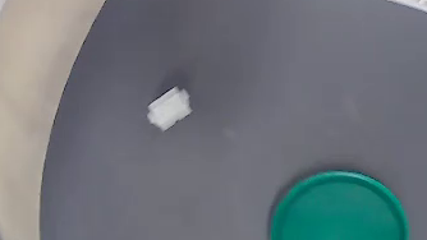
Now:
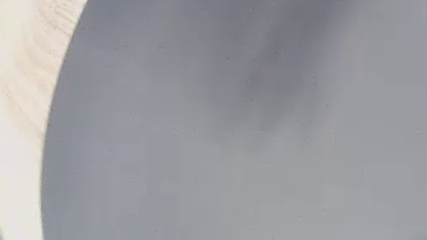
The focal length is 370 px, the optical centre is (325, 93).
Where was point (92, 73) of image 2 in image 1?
[87, 89]
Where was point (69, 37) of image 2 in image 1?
[70, 71]
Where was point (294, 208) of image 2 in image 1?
[207, 151]
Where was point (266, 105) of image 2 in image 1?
[187, 92]
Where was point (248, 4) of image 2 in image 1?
[175, 41]
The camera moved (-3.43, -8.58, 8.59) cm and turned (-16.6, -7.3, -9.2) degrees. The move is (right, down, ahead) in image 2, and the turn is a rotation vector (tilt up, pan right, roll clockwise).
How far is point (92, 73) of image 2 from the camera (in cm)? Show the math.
Match in image 1: (87, 89)
Lens distortion: too large to triangulate
Estimated depth ~ 14.3 cm
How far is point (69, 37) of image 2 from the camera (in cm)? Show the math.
Match in image 1: (70, 71)
Lens distortion: too large to triangulate
Estimated depth ~ 14.4 cm
